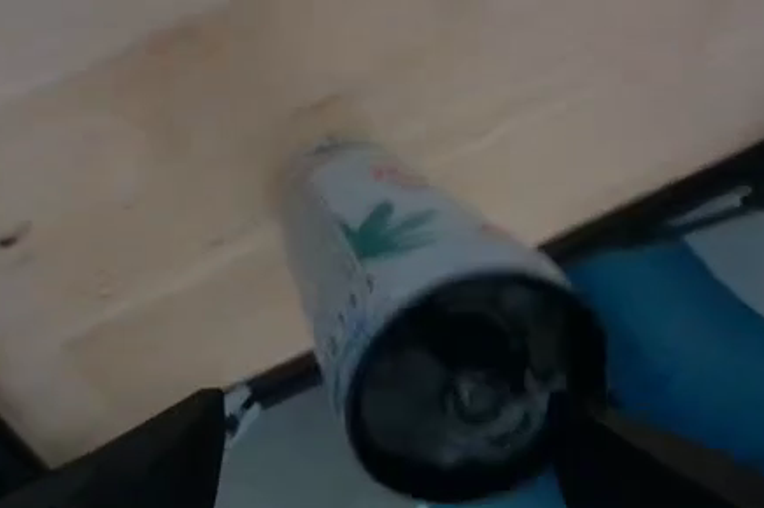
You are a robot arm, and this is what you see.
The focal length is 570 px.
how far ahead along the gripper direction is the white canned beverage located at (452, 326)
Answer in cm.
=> 1.1cm
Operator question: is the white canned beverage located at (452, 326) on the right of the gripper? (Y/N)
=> Y
